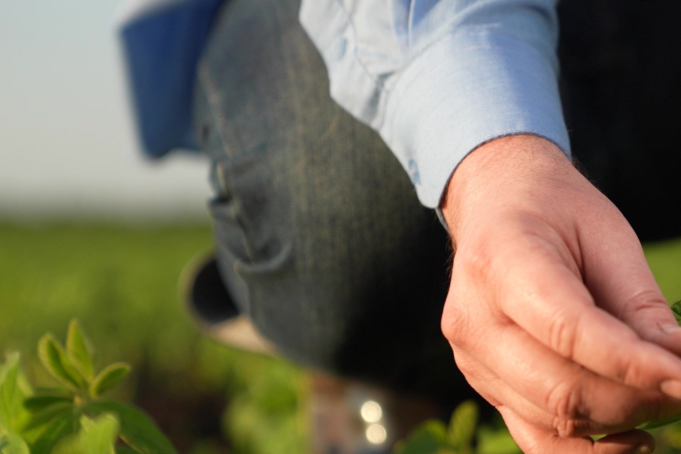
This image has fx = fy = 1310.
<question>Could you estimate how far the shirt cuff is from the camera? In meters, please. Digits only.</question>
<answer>0.717</answer>
